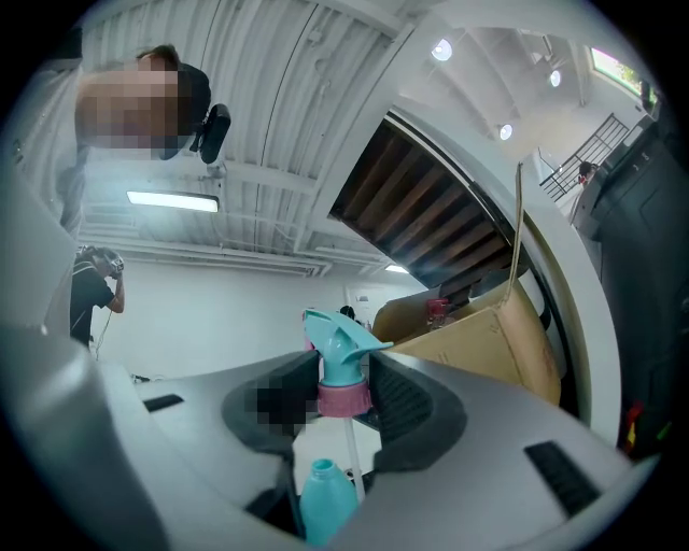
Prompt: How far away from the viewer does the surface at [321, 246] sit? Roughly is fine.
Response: 8 ft

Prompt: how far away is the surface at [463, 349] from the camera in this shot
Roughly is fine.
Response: 1 ft

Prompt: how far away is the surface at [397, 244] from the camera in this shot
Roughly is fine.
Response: 7 ft

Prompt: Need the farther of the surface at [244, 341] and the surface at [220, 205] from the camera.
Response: the surface at [244, 341]

